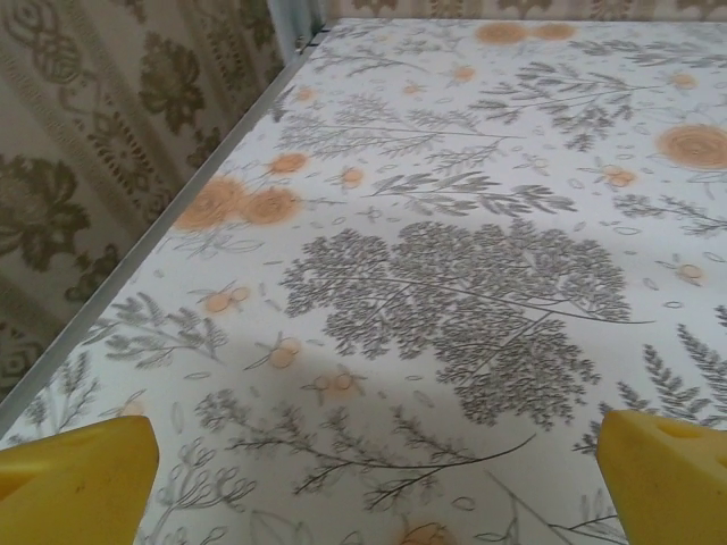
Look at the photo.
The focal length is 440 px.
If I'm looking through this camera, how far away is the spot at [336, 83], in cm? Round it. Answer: 34
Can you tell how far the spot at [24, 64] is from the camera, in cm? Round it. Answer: 24
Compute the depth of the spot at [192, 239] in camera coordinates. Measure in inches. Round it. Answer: 10
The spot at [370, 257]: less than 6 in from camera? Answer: no
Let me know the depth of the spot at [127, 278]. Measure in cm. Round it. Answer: 24
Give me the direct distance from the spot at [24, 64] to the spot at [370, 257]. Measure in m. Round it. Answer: 0.22
